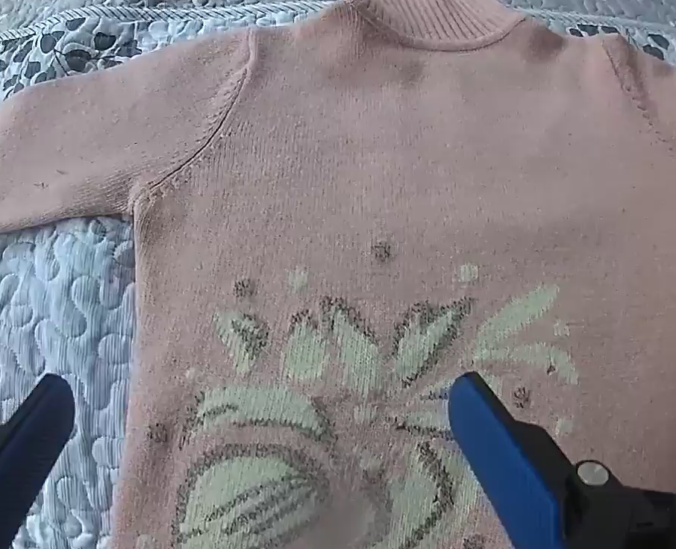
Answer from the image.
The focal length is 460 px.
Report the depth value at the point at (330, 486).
The camera is separated from the point at (330, 486) by 9.2 inches.

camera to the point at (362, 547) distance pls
The picture puts the point at (362, 547) at a depth of 8.9 inches.

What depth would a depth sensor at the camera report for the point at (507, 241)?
The distance between the lens and the point at (507, 241) is 11.5 inches.

